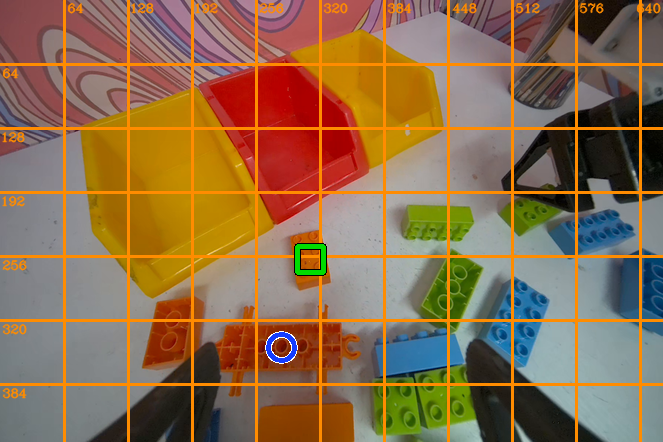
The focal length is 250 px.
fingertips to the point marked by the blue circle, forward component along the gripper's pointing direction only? 7.5 centimetres along the approach axis.
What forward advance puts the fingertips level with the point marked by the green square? It's 13.6 centimetres.
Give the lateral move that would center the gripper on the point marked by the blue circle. Should be 4.6 centimetres to the left.
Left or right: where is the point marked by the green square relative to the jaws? I'd say left.
